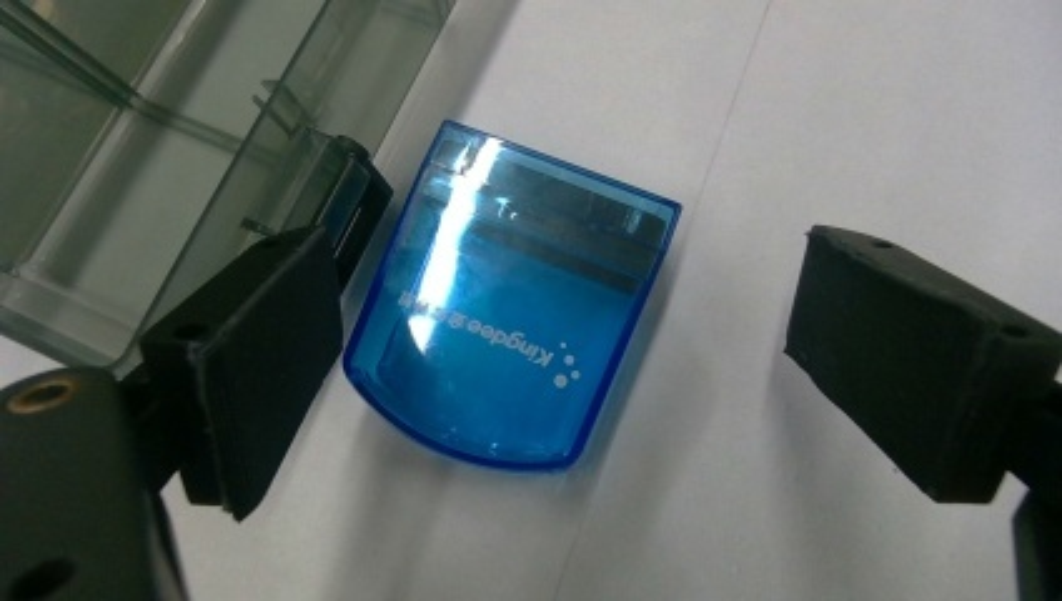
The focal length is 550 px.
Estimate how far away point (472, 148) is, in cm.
10.7
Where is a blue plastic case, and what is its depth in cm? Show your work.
Position in the image: (517, 271)
Endpoints: (443, 449), (563, 162)
Size in the image = √((563 − 443)² + (449 − 162)²) = 311 px
Actual size ≈ 5.8 cm
Depth = focal length × actual size ÷ size in the image = 550 × 5.8 ÷ 311 = 10.3 cm
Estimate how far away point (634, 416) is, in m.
0.116
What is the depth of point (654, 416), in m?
0.116
